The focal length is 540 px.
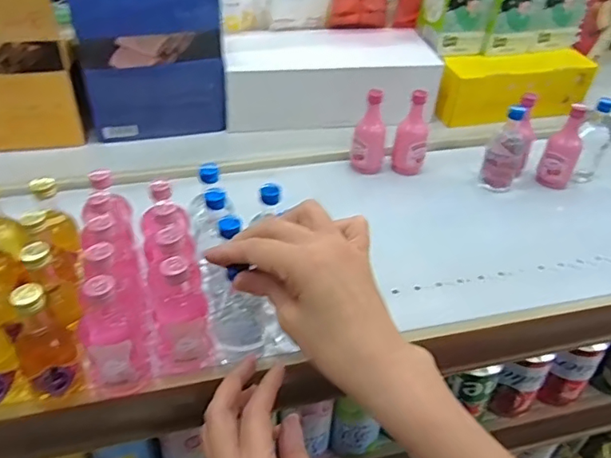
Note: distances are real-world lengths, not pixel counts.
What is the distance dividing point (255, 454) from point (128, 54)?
47.7 cm

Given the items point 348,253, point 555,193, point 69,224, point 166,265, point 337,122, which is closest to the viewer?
point 348,253

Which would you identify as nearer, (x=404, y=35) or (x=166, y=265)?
(x=166, y=265)

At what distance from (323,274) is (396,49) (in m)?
0.518

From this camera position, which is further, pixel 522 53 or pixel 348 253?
pixel 522 53

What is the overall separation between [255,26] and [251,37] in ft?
0.204

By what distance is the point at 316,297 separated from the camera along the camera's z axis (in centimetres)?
31.9

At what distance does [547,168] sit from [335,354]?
443 millimetres

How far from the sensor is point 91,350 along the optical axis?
1.226 ft

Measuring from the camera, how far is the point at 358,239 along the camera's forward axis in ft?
1.232

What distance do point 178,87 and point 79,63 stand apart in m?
0.116

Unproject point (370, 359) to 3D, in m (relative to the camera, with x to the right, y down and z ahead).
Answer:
(0.038, 0.076, 0.317)

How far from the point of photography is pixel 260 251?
34.3cm

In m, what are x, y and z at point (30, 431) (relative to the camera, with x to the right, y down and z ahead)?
(-0.228, 0.168, 0.446)

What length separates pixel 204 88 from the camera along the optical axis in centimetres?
68.3

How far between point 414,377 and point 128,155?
19.14 inches

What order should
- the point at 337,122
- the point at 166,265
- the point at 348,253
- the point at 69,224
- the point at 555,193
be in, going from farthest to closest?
1. the point at 337,122
2. the point at 555,193
3. the point at 69,224
4. the point at 166,265
5. the point at 348,253

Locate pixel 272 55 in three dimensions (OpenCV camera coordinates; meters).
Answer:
(-0.042, -0.225, 0.700)

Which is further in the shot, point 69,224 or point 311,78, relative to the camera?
point 311,78

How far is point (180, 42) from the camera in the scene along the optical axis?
631 mm

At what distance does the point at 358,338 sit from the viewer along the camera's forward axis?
31.9 centimetres

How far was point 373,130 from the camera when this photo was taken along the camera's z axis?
630 millimetres

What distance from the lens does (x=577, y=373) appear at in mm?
604
